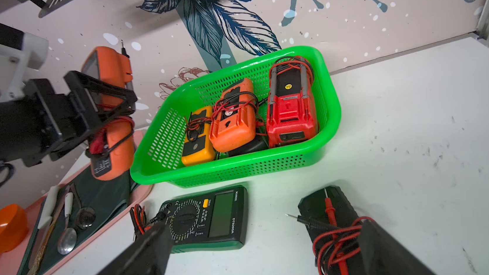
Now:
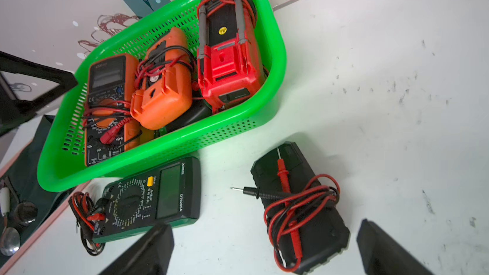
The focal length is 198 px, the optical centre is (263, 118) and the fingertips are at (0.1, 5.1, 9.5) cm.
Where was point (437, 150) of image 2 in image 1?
[473, 212]
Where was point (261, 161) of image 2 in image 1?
[308, 198]
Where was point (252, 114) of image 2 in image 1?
[305, 153]
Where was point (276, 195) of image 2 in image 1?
[326, 227]
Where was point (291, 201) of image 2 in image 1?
[339, 234]
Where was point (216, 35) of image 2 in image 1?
[283, 89]
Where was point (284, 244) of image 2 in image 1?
[332, 274]
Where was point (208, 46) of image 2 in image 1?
[277, 96]
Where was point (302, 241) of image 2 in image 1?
[350, 272]
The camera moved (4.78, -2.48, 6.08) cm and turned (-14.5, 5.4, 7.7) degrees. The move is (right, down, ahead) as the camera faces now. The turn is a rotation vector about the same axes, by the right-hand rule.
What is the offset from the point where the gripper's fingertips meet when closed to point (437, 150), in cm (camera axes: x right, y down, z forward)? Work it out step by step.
Match in image 1: (473, 212)
Lens distortion: small, but non-square pixels can throw off triangulation
Estimated depth ≈ 21.3 cm
Right of the camera ≈ 18.7 cm
Down from the camera ≈ 3.2 cm
From the fingertips = (right, down, depth) - fingertips = (18.7, 3.2, 21.3) - (0.1, 5.1, 9.5) = (18.6, -1.9, 11.8) cm
Between the fingers? no
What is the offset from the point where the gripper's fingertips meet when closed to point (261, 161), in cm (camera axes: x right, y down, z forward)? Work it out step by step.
Match in image 1: (308, 198)
Lens distortion: small
With the camera's turn undone = (308, 198) rotated by (14.5, -5.4, -7.7) degrees = (293, 138)
Shift in x = 293 - 261 = 32 px
Pixels from centre = 293 - 263 = 30 px
Depth = (focal length · move right - pixels from centre · move ahead) / shift = (198 · 4.78 - 30 · 6.08) / 32 = (946.44 - 182.4) / 32 = 764.04 / 32 = 23.9 cm
Right of the camera ≈ -0.2 cm
Down from the camera ≈ 4.8 cm
From the fingertips = (right, down, depth) - fingertips = (-0.2, 4.8, 23.9) - (0.1, 5.1, 9.5) = (-0.3, -0.3, 14.4) cm
Between the fingers? no
